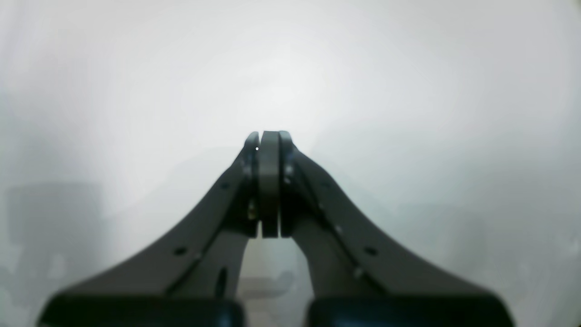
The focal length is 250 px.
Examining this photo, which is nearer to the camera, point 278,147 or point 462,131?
point 278,147

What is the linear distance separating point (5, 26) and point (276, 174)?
6.36 inches

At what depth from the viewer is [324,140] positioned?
0.467 ft

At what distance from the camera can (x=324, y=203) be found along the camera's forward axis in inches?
2.97

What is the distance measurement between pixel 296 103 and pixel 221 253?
0.09 metres

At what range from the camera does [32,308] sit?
0.461 feet

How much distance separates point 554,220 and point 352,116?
0.498 feet

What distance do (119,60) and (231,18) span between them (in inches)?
2.47

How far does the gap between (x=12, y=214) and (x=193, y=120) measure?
0.11 meters

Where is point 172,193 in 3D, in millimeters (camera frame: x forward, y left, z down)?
(139, 65, 17)

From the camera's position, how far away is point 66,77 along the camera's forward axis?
12.8 cm

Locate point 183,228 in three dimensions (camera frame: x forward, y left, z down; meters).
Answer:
(0.067, 0.028, 0.017)

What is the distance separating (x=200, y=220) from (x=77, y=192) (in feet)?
0.37

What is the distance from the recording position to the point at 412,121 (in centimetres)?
14.5

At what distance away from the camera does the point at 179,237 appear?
0.06 metres

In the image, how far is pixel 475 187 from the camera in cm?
15.3

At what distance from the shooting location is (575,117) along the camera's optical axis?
152mm

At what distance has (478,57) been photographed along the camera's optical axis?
144mm

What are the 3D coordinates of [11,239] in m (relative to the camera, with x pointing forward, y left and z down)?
(0.136, 0.155, 0.042)

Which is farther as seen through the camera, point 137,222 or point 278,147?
point 137,222
